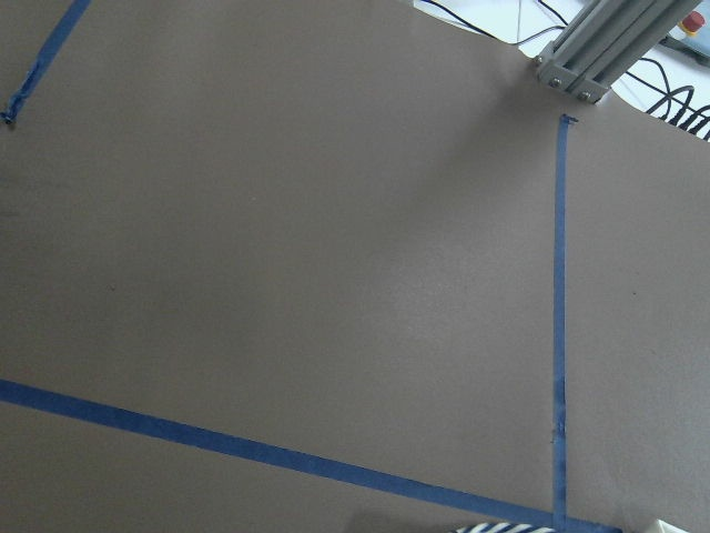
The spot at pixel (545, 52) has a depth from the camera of forty-eight centimetres.
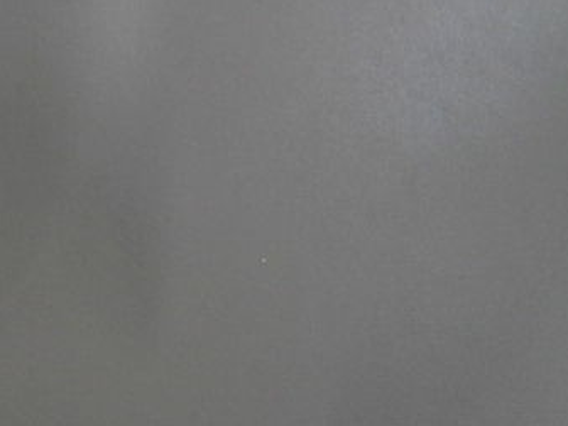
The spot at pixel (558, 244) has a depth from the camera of thirty-two centimetres.
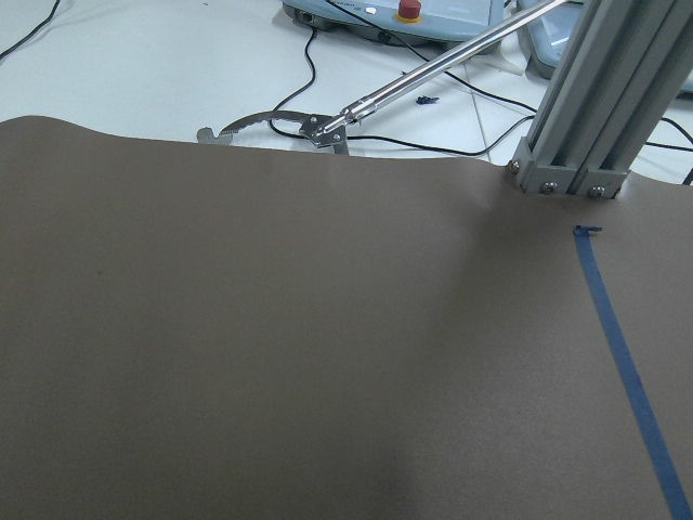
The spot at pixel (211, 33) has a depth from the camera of sixty-six centimetres.
